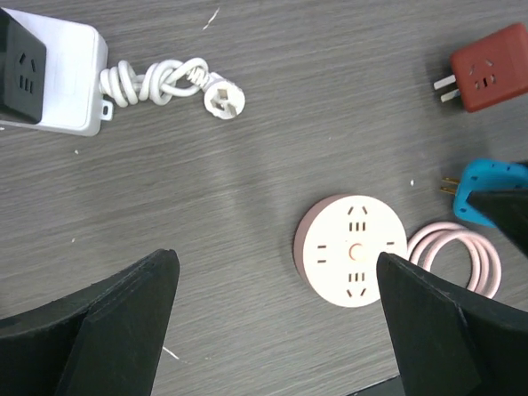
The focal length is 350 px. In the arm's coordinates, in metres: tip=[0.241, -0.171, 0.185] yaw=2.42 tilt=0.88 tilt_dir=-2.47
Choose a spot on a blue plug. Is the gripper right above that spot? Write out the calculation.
Blue plug: pixel (484, 173)
Going straight down, the gripper lands at: (241, 233)
Error right in the image ~ 0.220 m
Error up in the image ~ 0.053 m
Image right, in the arm's axes = (cos(yaw), sin(yaw)) = (cos(2.42), sin(2.42)) = (-0.751, 0.661)
Image up, in the arm's axes = (-sin(yaw), cos(yaw)) = (-0.661, -0.751)
Move = error right * image right + error up * image up = 0.220 * (-0.751, 0.661) + 0.053 * (-0.661, -0.751) = (-0.200, 0.106) m
Goal = tip + move = (0.241, -0.171) + (-0.200, 0.106) = (0.041, -0.065) m
Distance to move = sqrt((-0.200)**2 + 0.106**2) = 0.226 m
Lined up (within 0.02 m)? 0.226 >= 0.02, so no
